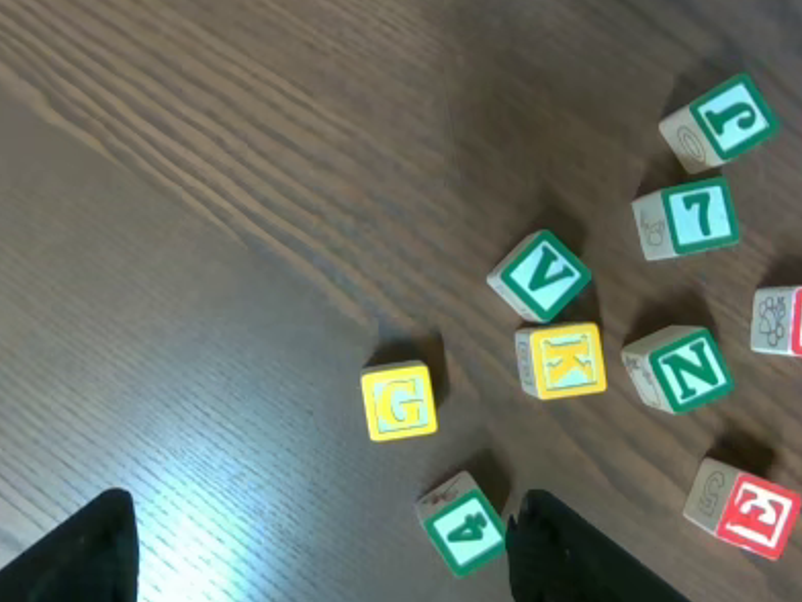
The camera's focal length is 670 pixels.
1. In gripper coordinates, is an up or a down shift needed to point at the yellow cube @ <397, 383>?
Shift down.
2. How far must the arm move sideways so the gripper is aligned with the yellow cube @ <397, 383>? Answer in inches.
That's 1.4 inches right.
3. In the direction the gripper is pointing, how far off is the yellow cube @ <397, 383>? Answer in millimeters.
Something like 175 millimeters.
